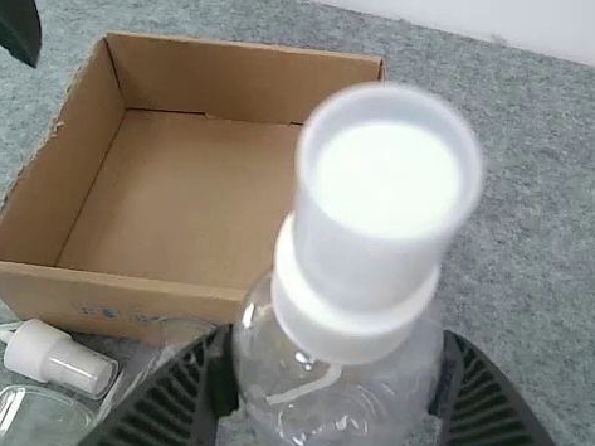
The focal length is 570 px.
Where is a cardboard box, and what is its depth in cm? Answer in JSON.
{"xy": [151, 202], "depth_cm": 30.1}
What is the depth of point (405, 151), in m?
0.07
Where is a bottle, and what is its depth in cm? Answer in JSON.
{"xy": [339, 334], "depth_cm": 8.7}
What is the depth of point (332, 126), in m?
0.07
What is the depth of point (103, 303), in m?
0.23
